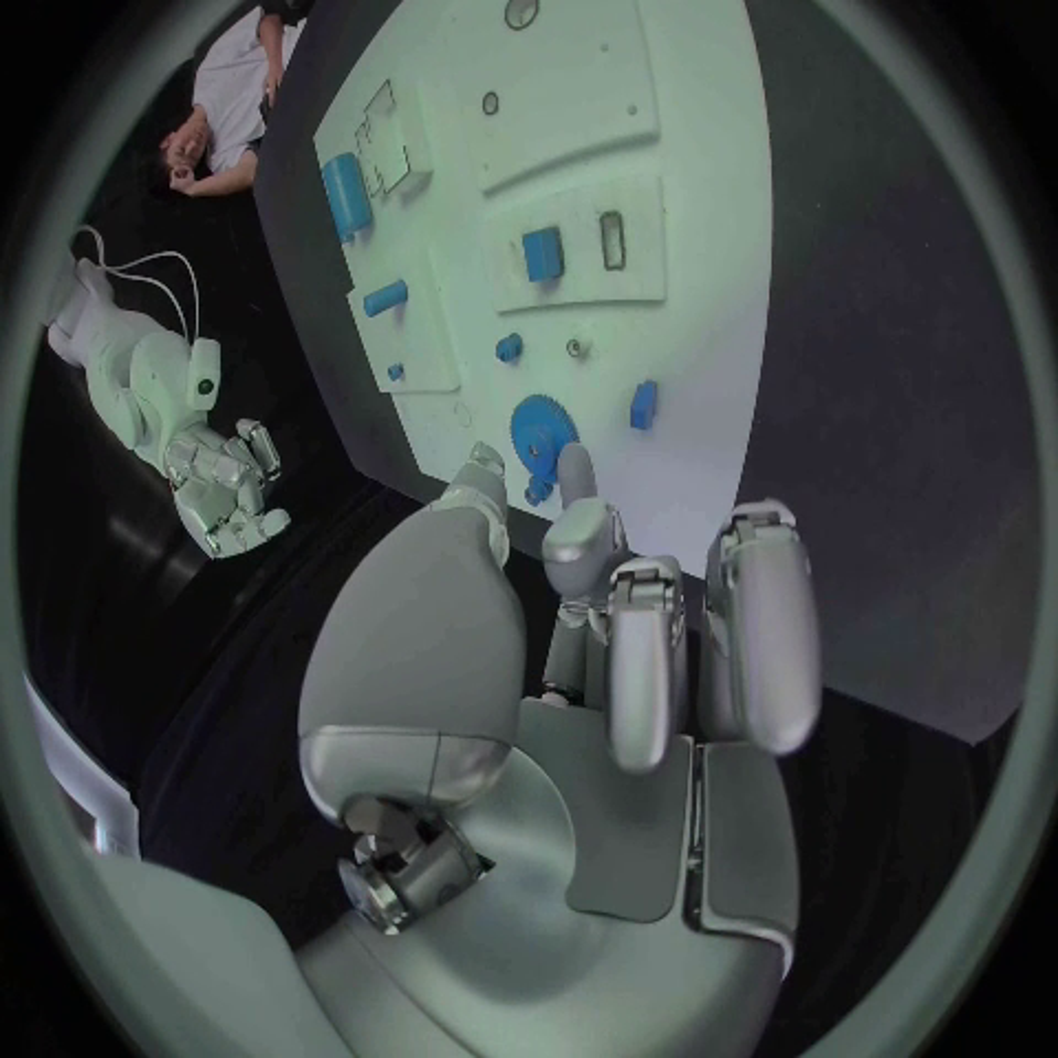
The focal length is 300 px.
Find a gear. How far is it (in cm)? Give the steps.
Pixel: (541, 428)
Opposite edges: (525, 463), (558, 403)
Apparent size = sqrt((558 - 525)^2 + (463 - 403)^2) = 68 px
Real size: about 4.8 cm
Distance = focal length * real size / apparent size = 300 * 4.8 / 68 = 21.2 cm
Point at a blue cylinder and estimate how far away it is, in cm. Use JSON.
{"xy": [391, 296], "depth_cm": 20.7}
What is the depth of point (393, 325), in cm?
25.2
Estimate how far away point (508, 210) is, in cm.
14.4
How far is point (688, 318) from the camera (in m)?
0.131
